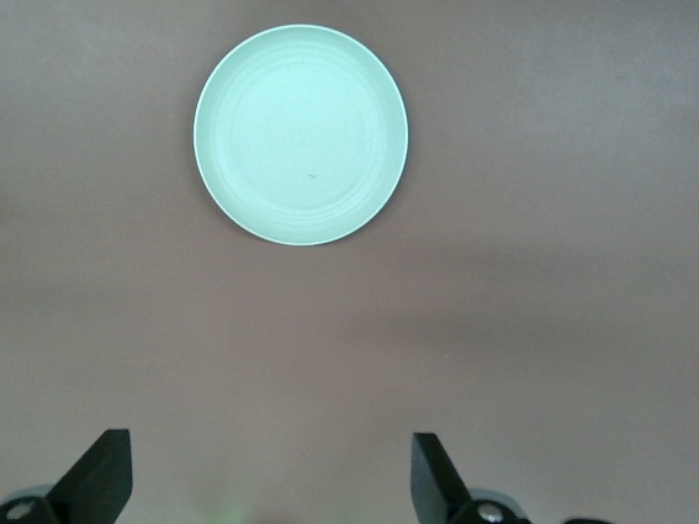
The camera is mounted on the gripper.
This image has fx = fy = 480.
Going 80 cm along the direction the fingers point: short of the mint green plate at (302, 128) still? Answer: no
Relative to my fingertips, how far to the side is the mint green plate? A rough figure will do. Answer: 1 cm right
Which direction, up or down in its own view, must the hand go to point right at the mint green plate? Answer: up
